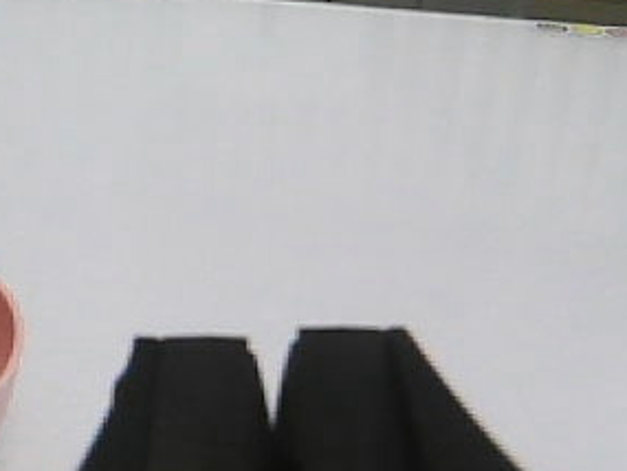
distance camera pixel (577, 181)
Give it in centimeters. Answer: roughly 63.6 cm
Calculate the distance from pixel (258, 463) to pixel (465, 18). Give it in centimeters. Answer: roughly 83.8 cm
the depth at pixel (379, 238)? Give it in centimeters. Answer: roughly 55.2 cm
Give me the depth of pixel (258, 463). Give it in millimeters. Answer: roughly 100 mm
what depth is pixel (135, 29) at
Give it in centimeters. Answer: roughly 80.6 cm
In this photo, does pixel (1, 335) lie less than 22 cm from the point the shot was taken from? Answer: no
